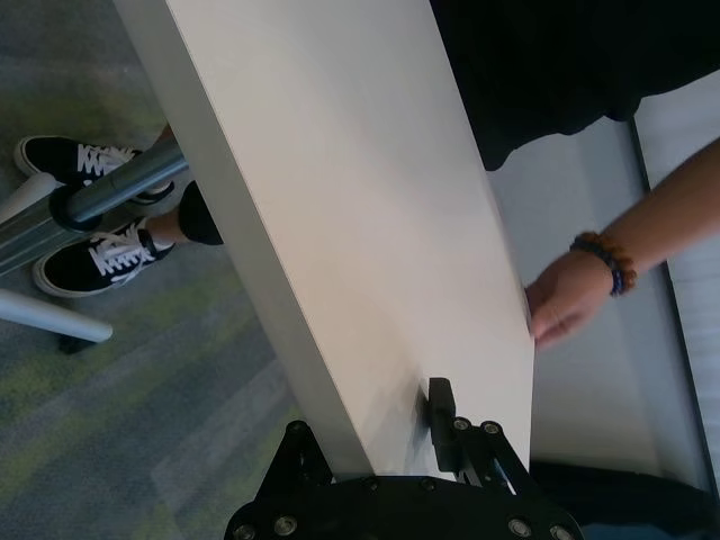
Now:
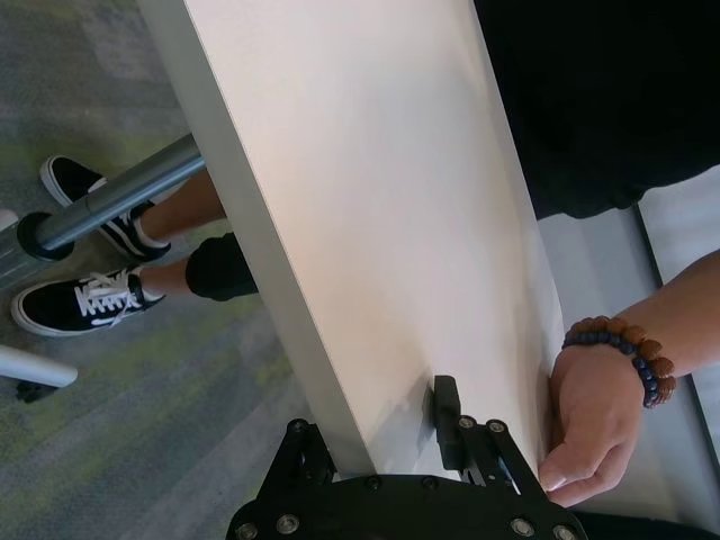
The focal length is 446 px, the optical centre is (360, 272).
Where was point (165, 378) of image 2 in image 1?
[198, 325]
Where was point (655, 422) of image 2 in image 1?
[643, 384]
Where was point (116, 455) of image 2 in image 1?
[157, 389]
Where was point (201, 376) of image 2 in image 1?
[229, 325]
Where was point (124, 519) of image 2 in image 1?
[165, 444]
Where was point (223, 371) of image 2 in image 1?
[247, 322]
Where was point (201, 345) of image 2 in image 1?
[229, 297]
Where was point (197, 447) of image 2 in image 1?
[225, 388]
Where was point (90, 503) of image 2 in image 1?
[137, 428]
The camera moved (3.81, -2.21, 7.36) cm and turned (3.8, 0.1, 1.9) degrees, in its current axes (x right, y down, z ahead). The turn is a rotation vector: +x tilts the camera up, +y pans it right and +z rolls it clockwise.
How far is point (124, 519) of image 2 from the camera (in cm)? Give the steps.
Match in image 1: (165, 444)
Lens distortion: small
Without the rotation = (165, 444) rotated by (-3.8, -0.1, -1.9) degrees = (165, 486)
Disparity in x = 165 - 124 = 41 px
Pixels from centre = 165 - 360 = -195 px
Depth = (focal length * move right - pixels from centre * move ahead) / disparity = (446 * 3.81 - (-195) * 7.36) / 41 = (1699.26 - (-1435.2)) / 41 = 3134.46 / 41 = 76.5 cm
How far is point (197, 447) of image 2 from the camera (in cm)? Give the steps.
Match in image 1: (225, 388)
Lens distortion: small
Without the rotation = (225, 388) rotated by (-3.8, -0.1, -1.9) degrees = (226, 425)
Disparity in x = 226 - 197 = 29 px
Pixels from centre = 226 - 360 = -134 px
Depth = (focal length * move right - pixels from centre * move ahead) / disparity = (446 * 3.81 - (-134) * 7.36) / 29 = (1699.26 - (-986.24)) / 29 = 2685.5 / 29 = 92.6 cm
